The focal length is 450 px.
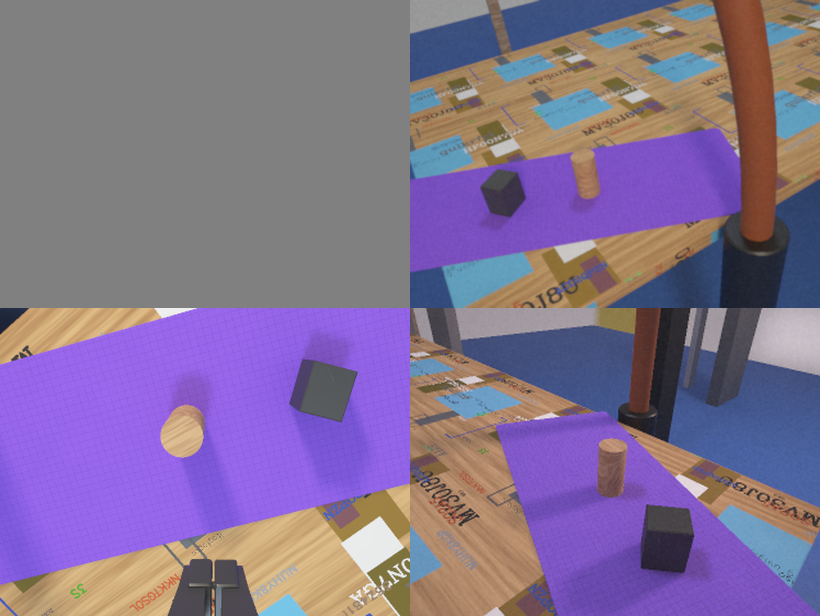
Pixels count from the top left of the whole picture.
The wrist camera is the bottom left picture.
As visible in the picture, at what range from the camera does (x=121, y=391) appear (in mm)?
491

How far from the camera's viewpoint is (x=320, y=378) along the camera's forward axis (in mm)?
421

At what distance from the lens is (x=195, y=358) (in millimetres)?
480

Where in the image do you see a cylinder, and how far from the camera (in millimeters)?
(183, 431), 420 millimeters

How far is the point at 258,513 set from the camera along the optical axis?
522mm

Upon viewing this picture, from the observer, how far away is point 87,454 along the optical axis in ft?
1.67

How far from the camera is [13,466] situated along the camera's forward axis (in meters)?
0.51

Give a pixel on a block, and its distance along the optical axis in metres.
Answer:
(322, 389), 0.424 metres

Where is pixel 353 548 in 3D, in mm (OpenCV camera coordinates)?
(176, 102, 532)

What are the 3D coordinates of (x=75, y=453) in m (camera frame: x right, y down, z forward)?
(-0.148, -0.010, 0.509)

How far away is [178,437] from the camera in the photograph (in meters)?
0.42

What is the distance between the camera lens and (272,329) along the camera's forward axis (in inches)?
18.53
